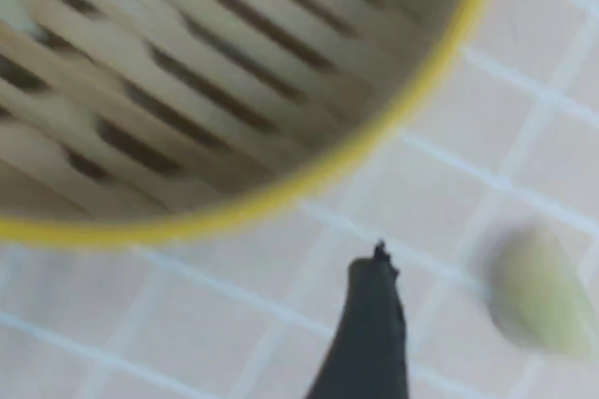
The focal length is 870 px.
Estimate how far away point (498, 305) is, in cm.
32.5
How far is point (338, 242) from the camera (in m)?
0.315
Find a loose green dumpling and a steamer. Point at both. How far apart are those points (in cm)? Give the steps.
Loose green dumpling: pixel (540, 293), depth ≈ 32.4 cm
Steamer: pixel (100, 231), depth ≈ 24.4 cm
Gap across the image ≈ 15.0 cm
Depth gap = 32.4 - 24.4 = 8.0 cm
Straight-line distance = sqrt(gap across the image^2 + depth gap^2) = sqrt(15.0^2 + 8.0^2) = 17.0 cm
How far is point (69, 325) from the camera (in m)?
0.300
